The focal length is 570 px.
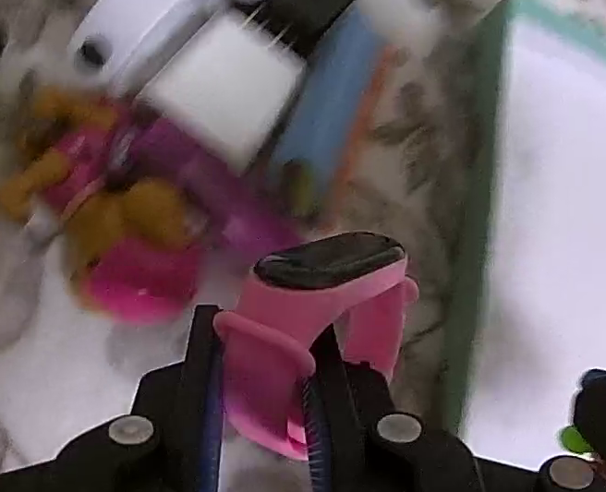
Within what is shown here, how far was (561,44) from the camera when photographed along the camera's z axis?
0.24 meters

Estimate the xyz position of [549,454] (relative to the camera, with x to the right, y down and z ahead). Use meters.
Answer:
(0.108, 0.093, 0.221)

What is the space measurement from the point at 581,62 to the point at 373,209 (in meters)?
0.14

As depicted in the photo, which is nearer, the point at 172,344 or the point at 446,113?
the point at 172,344

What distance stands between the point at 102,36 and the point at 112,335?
96 millimetres

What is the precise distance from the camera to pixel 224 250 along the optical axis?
0.634 ft

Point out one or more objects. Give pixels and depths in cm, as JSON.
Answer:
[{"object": "white tape dispenser", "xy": [154, 14], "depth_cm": 15.4}, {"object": "pink wristband watch", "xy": [332, 294], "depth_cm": 10.9}, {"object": "pink dog toy", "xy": [110, 208], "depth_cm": 15.5}]

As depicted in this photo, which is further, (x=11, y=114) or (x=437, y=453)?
(x=11, y=114)

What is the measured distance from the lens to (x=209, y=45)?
17.7 cm

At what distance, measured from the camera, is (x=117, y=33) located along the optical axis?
0.15 meters

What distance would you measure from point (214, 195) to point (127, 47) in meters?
0.05

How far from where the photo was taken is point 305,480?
19.1 centimetres

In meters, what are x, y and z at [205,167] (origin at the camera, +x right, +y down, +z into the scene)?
(-0.029, -0.023, 0.168)

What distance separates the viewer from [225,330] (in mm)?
103

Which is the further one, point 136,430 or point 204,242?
point 204,242

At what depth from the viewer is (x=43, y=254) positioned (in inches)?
6.92

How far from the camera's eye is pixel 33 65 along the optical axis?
0.18 meters
